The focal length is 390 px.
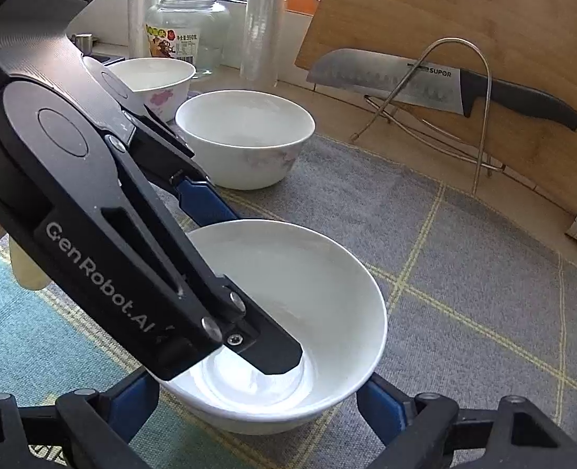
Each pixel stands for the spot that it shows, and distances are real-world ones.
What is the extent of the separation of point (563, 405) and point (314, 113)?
1.296 feet

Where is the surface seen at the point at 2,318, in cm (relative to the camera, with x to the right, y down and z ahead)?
(-17.1, 4.5, 18.3)

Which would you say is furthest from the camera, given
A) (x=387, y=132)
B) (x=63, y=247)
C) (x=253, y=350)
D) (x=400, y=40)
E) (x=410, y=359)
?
(x=387, y=132)

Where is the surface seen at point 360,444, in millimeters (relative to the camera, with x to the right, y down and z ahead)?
(38, 103, 171)

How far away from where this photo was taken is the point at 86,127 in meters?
0.099

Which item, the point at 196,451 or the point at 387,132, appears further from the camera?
the point at 387,132

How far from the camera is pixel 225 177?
288mm

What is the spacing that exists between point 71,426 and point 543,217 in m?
0.471

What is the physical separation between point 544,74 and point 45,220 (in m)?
0.413

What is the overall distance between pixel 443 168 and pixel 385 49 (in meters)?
0.142

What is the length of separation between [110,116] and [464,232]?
0.979 feet

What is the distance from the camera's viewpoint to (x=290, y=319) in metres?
0.177

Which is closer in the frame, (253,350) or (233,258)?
(253,350)

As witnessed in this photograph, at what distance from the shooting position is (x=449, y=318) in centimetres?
24.6

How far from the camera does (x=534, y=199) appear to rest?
16.25 inches

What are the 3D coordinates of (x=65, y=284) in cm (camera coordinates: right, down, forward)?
(-4.9, 1.0, 7.5)

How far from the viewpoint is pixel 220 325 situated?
11.0 cm

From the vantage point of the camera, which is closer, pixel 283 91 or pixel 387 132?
pixel 387 132

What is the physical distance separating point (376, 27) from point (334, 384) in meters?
0.373

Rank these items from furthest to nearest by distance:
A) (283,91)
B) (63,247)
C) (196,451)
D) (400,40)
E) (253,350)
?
1. (283,91)
2. (400,40)
3. (196,451)
4. (253,350)
5. (63,247)

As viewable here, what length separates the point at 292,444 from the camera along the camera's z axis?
0.168 metres

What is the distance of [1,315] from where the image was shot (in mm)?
185

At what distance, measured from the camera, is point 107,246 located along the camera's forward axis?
7.5 cm
